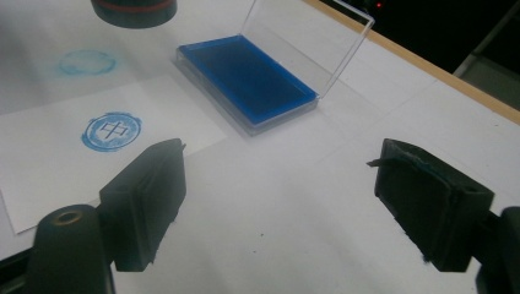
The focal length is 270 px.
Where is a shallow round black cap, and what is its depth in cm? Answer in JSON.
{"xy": [126, 14], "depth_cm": 15.7}
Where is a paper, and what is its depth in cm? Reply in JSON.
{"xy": [61, 157], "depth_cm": 18.6}
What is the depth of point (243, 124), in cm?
23.5
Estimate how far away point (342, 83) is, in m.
0.324
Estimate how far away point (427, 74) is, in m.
0.388
